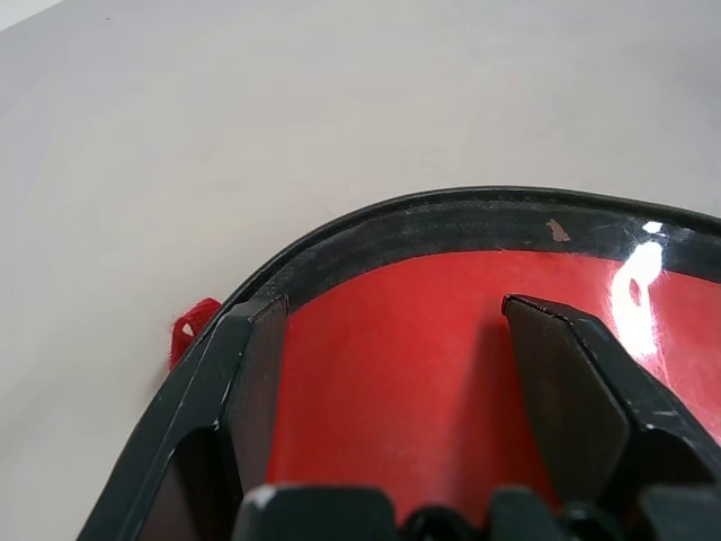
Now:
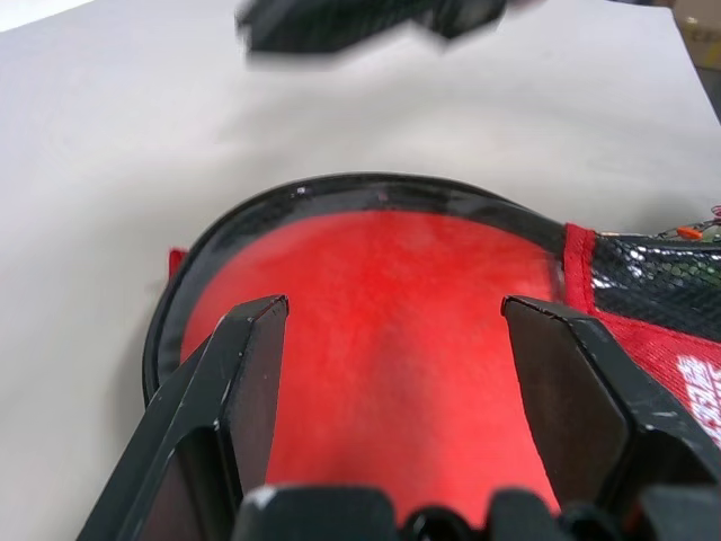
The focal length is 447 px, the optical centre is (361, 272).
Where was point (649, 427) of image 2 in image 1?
on the gripper
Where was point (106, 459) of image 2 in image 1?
out of view
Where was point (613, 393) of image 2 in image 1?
on the gripper
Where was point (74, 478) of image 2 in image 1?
out of view
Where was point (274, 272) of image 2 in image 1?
hidden
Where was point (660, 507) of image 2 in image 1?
on the gripper
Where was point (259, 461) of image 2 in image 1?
on the gripper
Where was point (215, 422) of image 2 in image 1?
on the gripper
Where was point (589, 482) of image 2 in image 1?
on the gripper
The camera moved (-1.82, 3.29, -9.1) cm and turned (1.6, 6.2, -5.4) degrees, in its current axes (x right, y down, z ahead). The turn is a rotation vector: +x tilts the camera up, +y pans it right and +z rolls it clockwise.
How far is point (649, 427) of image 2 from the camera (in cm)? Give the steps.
In image 1: it moves with the camera, so can't triangulate
Estimated depth ≈ 6.0 cm
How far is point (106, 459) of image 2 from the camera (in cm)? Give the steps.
In image 1: out of view, so can't triangulate
Estimated depth ≈ 14.3 cm
